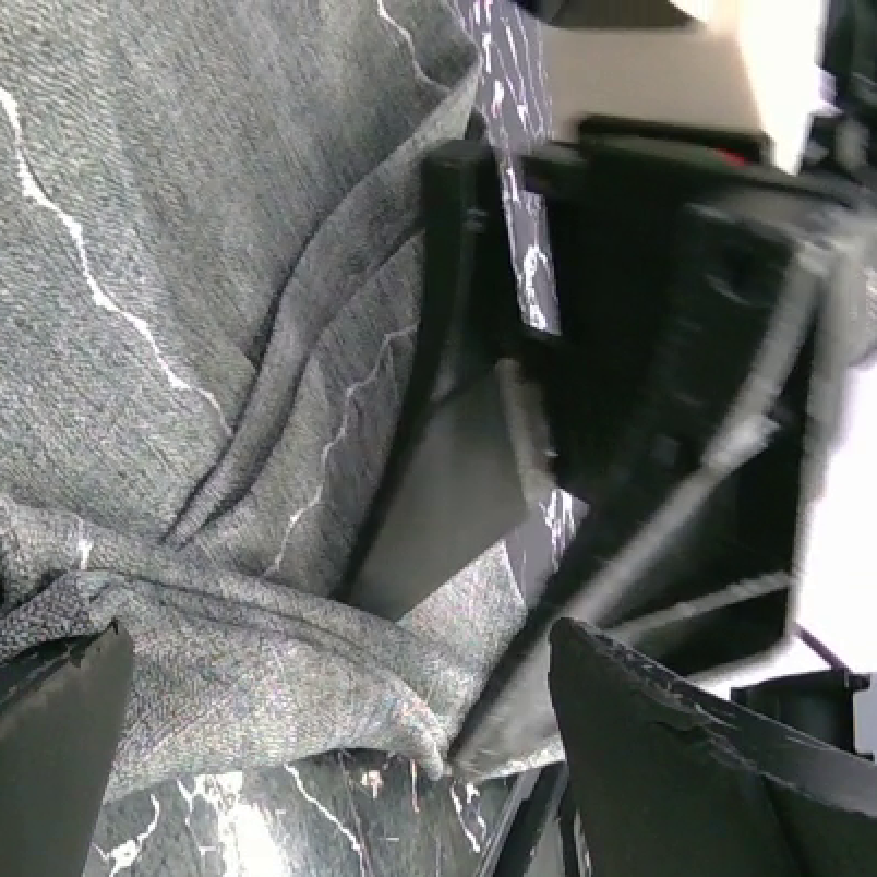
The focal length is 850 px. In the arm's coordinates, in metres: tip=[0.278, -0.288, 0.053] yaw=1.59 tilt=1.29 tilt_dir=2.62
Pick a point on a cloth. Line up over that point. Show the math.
Cloth: pixel (64, 271)
Where the gripper would land: (196, 638)
Error right in the image ≈ -0.028 m
Error up in the image ≈ 0.066 m
Image right, in the arm's axes = (cos(yaw), sin(yaw)) = (cos(1.59), sin(1.59)) = (-0.019, 1.000)
Image up, in the arm's axes = (-sin(yaw), cos(yaw)) = (-1.000, -0.019)
Move = error right × image right + error up × image up = -0.028 × (-0.019, 1.000) + 0.066 × (-1.000, -0.019) = (-0.065, -0.029) m
Target = tip + move = (0.278, -0.288) + (-0.065, -0.029) = (0.213, -0.317) m
Length of the move = √((-0.065)² + (-0.029)²) = 0.071 m
Lined up before the move (within 0.02 m)? 0.071 ≥ 0.02, so no
